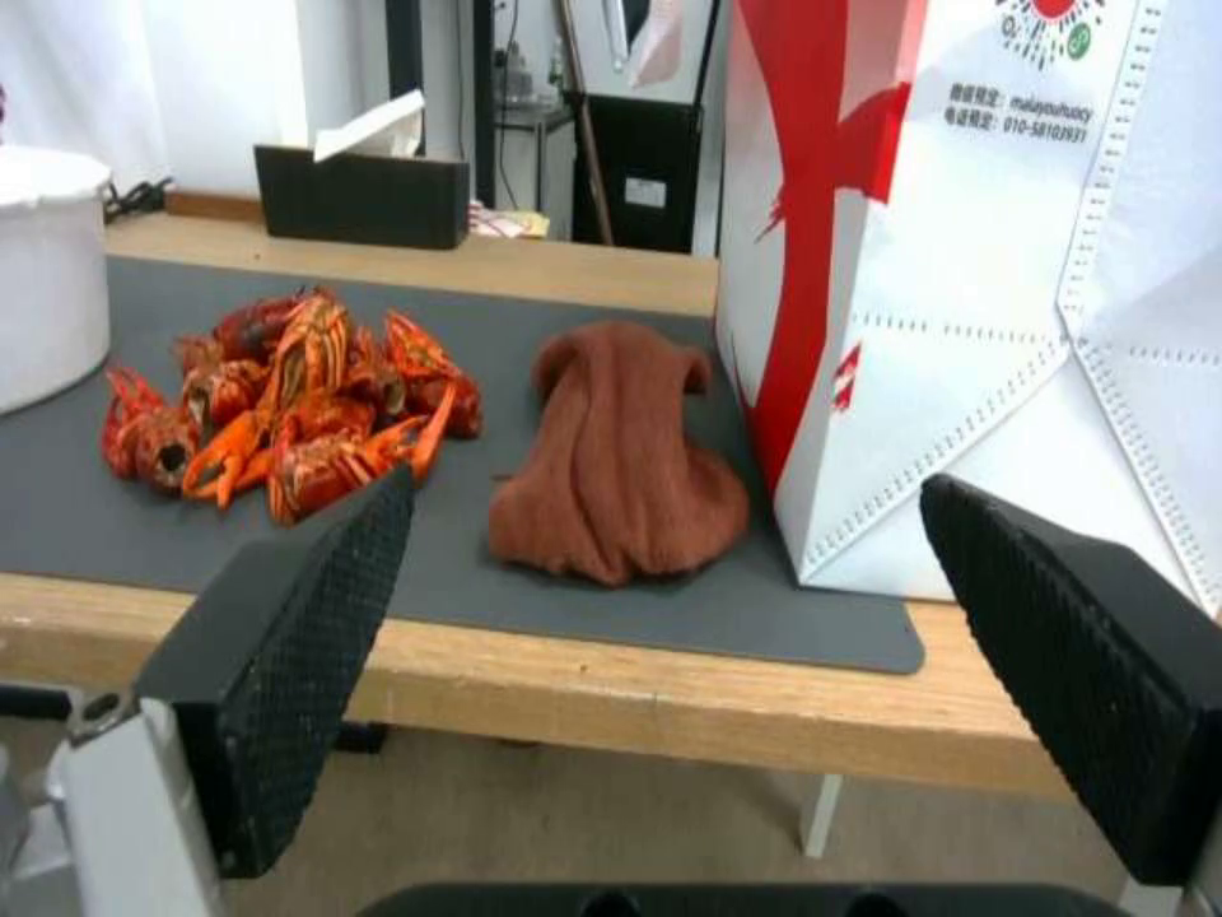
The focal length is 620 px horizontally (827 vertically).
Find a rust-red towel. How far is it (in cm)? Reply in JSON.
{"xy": [619, 460], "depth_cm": 28.8}
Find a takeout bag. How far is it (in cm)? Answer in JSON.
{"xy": [969, 280], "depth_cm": 24.7}
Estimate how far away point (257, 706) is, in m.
0.070
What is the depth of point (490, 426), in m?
0.401
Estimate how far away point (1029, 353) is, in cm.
25.9
